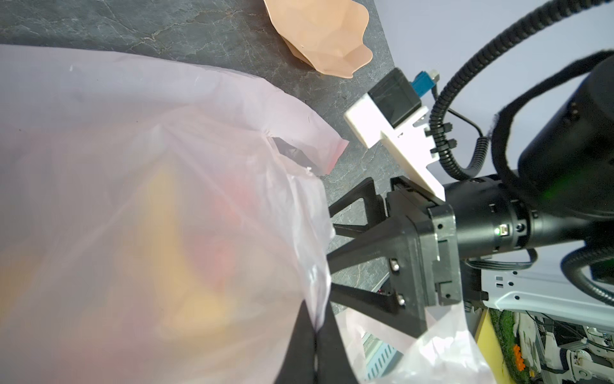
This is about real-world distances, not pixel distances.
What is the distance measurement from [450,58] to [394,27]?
172 millimetres

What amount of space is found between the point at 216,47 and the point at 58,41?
161mm

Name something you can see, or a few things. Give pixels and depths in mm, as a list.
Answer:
- empty peach scalloped bowl (318, 37): 426 mm

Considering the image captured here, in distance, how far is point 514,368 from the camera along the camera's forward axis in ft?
2.243

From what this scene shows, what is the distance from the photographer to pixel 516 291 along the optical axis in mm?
321

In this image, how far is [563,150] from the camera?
0.108 meters

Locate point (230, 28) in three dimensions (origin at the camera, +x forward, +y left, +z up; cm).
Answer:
(33.2, 12.1, 23.2)

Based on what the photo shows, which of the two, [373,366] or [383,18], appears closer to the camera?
[373,366]

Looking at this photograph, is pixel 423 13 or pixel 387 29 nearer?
pixel 423 13

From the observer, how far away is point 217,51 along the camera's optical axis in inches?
12.32

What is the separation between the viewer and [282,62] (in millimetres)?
379

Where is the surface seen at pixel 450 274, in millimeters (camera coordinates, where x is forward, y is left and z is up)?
(129, -84, -48)

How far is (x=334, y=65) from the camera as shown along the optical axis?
39.8 centimetres

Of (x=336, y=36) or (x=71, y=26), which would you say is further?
(x=336, y=36)

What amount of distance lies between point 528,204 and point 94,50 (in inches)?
15.85

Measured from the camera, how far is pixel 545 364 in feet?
2.896

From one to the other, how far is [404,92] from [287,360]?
13.5cm

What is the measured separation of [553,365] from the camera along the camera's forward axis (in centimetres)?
88.8
